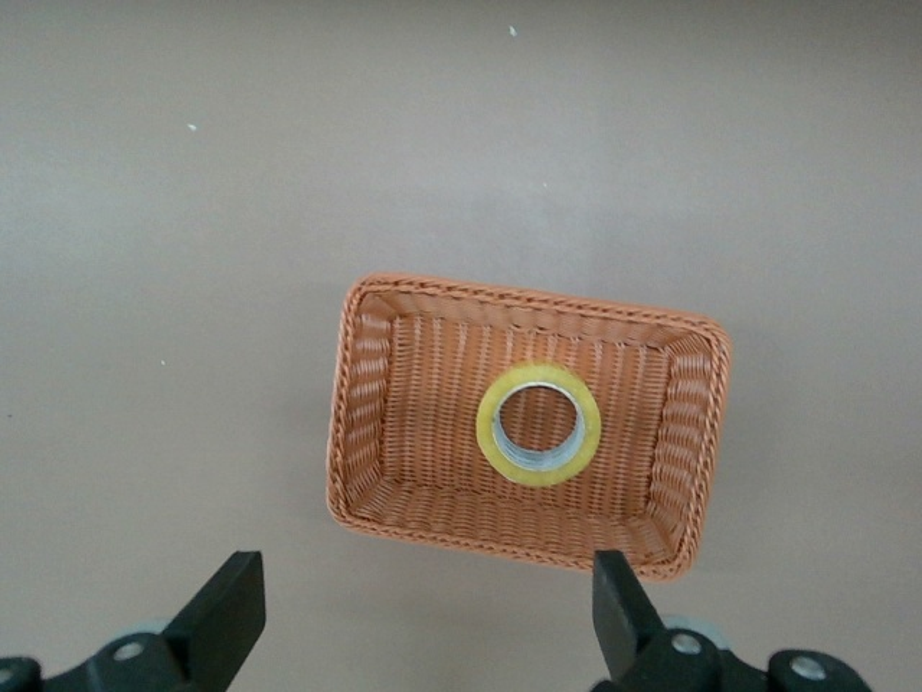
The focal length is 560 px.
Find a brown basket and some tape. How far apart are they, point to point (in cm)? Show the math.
Brown basket: at (427, 342), depth ≈ 55.2 cm
Tape: at (529, 467), depth ≈ 51.0 cm
Gap in the image plane ≈ 15.0 cm
Depth gap = 55.2 - 51.0 = 4.2 cm
Straight-line distance = √(gap in the image plane² + depth gap²) = √(15.0² + 4.2²) = 15.6 cm
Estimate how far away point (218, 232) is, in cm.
56.7
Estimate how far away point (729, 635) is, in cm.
56.0
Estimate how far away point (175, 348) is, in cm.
58.4
